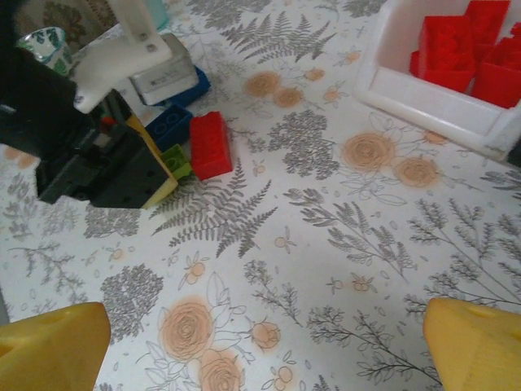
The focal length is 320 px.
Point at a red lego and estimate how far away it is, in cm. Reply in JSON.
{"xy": [208, 129], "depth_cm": 29.6}
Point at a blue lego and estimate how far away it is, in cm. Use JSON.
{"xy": [168, 130], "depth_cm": 32.2}
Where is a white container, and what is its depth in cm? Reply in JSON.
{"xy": [483, 126], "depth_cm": 20.2}
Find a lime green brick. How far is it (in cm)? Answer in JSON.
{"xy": [174, 158], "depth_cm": 28.3}
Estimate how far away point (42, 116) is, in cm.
18.6
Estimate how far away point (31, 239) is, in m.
0.312
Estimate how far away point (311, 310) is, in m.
0.207
